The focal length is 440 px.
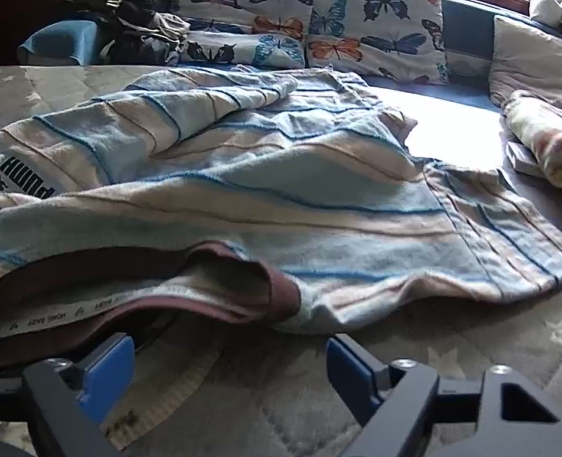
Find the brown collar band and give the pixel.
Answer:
[136, 293]

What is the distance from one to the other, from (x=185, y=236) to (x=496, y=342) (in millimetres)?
177

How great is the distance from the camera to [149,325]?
0.644 ft

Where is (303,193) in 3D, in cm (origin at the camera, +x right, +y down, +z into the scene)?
(1.4, -2.1, 27.0)

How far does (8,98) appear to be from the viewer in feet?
1.37

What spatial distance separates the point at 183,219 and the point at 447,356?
154 millimetres

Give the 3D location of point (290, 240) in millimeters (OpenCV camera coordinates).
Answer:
(6, 7, 252)

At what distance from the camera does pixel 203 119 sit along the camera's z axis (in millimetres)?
328

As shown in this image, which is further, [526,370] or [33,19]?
[33,19]

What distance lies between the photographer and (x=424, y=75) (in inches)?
64.50

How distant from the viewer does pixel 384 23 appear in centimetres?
160.9

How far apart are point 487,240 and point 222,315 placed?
19.5 centimetres

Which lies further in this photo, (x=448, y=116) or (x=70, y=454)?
(x=448, y=116)

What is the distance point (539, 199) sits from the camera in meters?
0.34

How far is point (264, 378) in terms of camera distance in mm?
182

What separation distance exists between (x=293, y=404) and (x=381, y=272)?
3.73 inches

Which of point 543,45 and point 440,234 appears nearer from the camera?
point 440,234

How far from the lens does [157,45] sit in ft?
4.53
